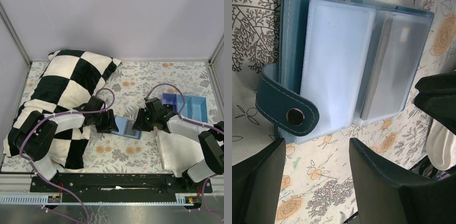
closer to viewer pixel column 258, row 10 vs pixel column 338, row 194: Pixel column 258, row 10
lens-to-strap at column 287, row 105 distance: 10 cm
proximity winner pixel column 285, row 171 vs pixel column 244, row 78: Pixel column 244, row 78
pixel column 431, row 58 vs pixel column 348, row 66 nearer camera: Pixel column 348, row 66
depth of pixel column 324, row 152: 19 cm
